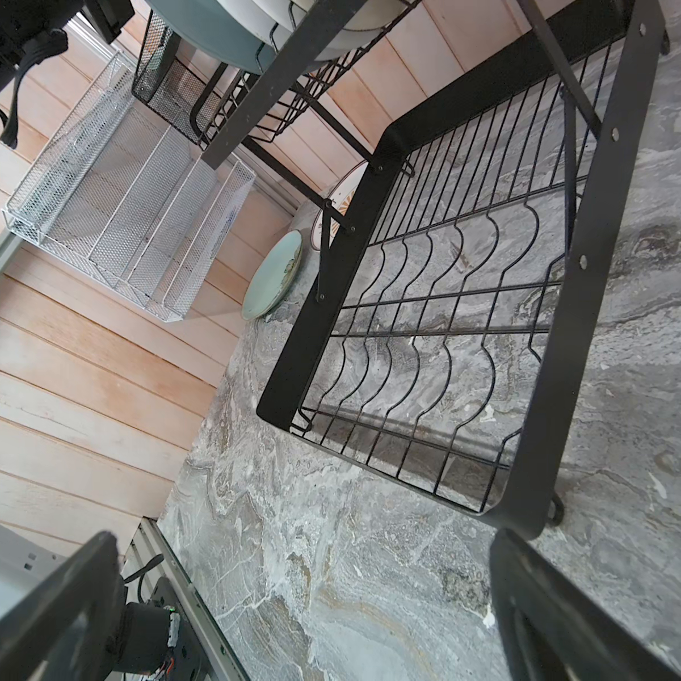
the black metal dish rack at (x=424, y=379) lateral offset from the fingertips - Right 11.8 centimetres
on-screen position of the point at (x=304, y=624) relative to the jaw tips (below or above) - Below
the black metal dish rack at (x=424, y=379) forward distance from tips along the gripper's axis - 23.7 centimetres
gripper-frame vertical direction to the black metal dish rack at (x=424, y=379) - Down
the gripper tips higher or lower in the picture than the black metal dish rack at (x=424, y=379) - Lower
